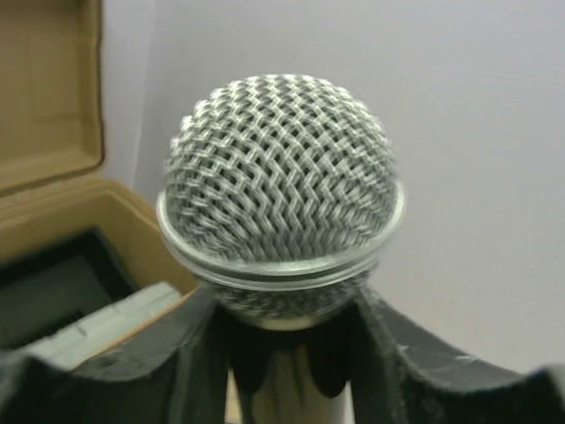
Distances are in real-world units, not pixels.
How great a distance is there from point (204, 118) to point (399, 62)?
1.105 ft

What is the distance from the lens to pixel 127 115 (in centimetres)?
64.2

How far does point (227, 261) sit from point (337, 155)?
0.03 metres

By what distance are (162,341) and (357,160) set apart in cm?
5.4

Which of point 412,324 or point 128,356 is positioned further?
point 412,324

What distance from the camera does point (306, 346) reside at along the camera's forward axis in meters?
0.11

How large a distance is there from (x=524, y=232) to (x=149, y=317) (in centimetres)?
35.7

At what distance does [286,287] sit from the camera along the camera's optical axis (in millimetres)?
80

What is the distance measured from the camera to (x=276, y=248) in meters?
0.08

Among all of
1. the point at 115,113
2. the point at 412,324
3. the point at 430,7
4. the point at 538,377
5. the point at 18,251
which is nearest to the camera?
the point at 538,377

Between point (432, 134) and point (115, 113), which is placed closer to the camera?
point (432, 134)

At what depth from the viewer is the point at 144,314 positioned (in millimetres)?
445

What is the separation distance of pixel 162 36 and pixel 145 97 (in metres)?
0.10

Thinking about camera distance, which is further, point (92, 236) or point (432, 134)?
point (92, 236)

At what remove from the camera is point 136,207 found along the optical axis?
555 millimetres

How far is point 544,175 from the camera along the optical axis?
12.86 inches

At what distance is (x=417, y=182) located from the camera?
0.40m

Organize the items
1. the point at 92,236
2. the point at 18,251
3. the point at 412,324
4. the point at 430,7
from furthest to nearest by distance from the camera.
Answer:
1. the point at 92,236
2. the point at 18,251
3. the point at 430,7
4. the point at 412,324

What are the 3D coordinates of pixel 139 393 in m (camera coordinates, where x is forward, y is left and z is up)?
(0.065, 0.021, -0.027)

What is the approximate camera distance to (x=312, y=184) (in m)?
0.08

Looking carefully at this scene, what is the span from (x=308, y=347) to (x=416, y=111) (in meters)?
0.32

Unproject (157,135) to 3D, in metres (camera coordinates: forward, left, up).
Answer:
(0.651, 0.183, 0.112)

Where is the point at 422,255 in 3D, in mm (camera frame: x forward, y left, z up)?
(412, -133, -41)
